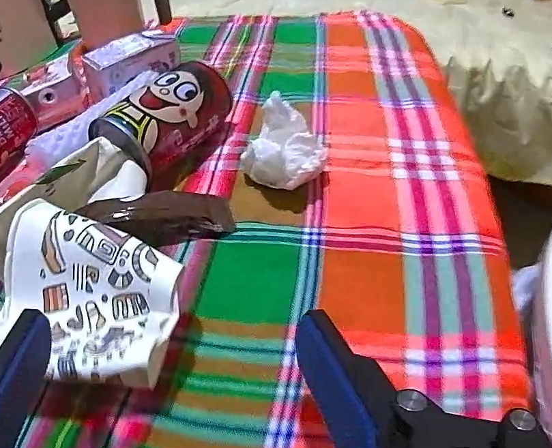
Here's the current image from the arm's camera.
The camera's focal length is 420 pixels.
The real-world distance between point <396, 307> and point <17, 111> is approximately 28 centimeters.
Ranking point <17, 111> and point <350, 427> by depth, the farther comes out as point <17, 111>.
Between point <192, 294> and point <33, 75>, the more distant from the lens is point <33, 75>.
Measured from the camera, the farther of point <499, 18> and point <407, 107> is point <499, 18>.
Measured from the camera, point <396, 307> is 18 centimeters away.
The real-world distance between point <499, 18> and point <192, 294> is approximately 84 centimeters.
